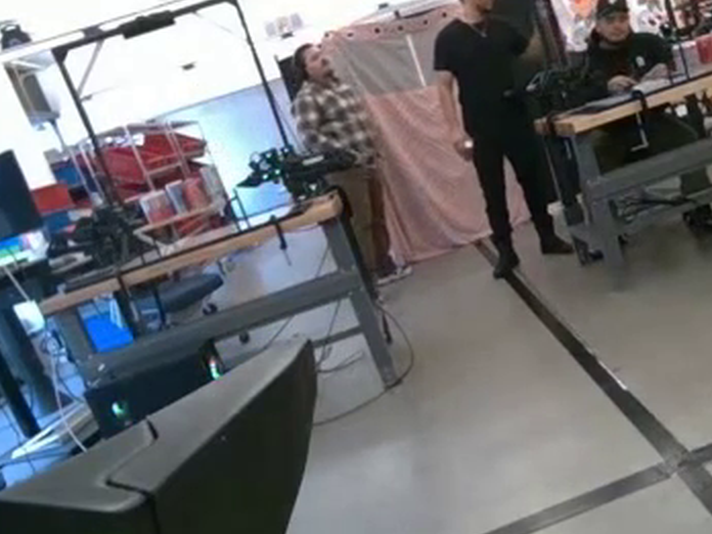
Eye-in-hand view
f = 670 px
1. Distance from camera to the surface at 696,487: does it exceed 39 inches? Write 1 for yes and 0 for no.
1
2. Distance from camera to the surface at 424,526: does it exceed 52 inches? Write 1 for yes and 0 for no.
1
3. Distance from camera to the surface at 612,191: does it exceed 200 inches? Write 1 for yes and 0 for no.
0
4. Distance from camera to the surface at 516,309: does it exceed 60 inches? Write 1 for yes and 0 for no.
1
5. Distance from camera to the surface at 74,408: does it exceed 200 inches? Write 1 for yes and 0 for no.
0
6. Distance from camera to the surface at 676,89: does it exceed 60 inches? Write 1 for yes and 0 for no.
1
